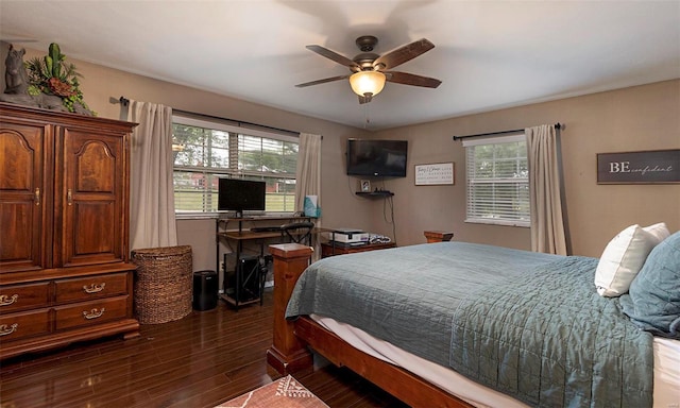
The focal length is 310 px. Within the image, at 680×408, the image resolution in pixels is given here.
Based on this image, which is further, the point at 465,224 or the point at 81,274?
the point at 465,224

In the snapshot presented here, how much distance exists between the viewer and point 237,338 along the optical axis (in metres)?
2.62

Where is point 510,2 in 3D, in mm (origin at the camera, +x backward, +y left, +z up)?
(-1956, -1068, 1261)

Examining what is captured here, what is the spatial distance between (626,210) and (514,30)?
7.98 ft

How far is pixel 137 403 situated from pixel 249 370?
25.2 inches

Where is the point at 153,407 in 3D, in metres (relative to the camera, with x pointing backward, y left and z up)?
(-1.74, 1.04, -1.13)

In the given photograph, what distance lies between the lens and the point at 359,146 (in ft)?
16.0

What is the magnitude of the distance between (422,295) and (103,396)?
76.2 inches

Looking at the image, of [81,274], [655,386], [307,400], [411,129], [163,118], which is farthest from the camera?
[411,129]

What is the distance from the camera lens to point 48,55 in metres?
2.59

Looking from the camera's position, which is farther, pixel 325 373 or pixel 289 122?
pixel 289 122

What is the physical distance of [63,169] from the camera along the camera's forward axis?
2410mm

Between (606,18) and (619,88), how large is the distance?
1669mm

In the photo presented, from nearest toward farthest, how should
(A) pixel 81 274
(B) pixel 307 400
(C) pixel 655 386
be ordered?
(C) pixel 655 386 < (B) pixel 307 400 < (A) pixel 81 274

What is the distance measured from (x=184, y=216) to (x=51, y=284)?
133 centimetres

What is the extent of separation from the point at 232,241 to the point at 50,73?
225 centimetres

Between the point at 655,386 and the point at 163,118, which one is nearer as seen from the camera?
the point at 655,386

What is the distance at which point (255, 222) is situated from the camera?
4.05 metres

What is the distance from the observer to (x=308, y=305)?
2023mm

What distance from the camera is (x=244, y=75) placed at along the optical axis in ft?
10.4

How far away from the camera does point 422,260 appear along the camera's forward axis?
2172 mm

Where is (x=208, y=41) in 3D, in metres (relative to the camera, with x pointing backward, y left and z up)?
(-2.49, 1.05, 1.29)

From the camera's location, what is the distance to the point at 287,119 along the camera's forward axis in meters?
4.39
